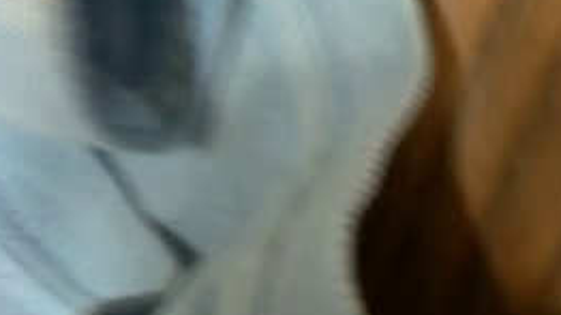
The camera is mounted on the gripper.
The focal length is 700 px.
From the viewpoint of this photo, the point at (61,307) is 10.3 cm away.
The distance between the lens and the point at (544,234) is 9.3 cm.
The scene depth at the point at (540,277) is 9.5 cm.
The point at (544,234) and the point at (467,114) sit about 2.0 cm from each other.
The point at (491,236) appears at a camera distance of 9.6 cm.
The point at (61,307) and the point at (540,277) are 6.7 cm apart.
